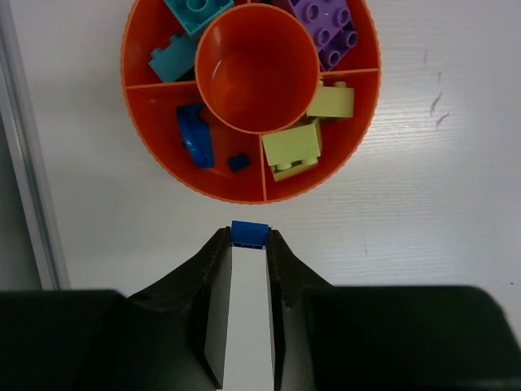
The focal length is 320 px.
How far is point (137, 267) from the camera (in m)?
0.298
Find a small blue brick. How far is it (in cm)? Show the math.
Location: (250, 235)
Edges: (247, 246), (250, 222)
Apparent size = sqrt((250 - 247)**2 + (246 - 222)**2) = 24 px
True size ~ 1.1 cm
Depth = focal length * true size / apparent size = 320 * 1.1 / 24 = 14.7 cm
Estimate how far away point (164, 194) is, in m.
0.285
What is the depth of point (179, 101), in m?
0.229
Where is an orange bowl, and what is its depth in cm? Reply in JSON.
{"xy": [152, 99], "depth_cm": 20.6}
